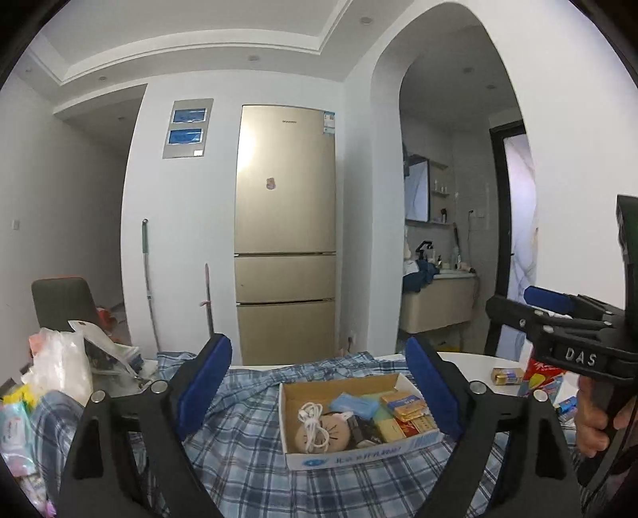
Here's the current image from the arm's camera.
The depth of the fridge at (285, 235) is 1.21m.
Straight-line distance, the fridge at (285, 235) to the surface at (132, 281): 1.24m.
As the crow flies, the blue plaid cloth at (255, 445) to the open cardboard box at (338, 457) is 0.13m.
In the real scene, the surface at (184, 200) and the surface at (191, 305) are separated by 0.75m, point to point.
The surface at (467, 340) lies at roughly 2.00m from the camera.
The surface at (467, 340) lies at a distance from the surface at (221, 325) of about 2.20m.
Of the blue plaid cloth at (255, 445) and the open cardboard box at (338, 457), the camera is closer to the open cardboard box.
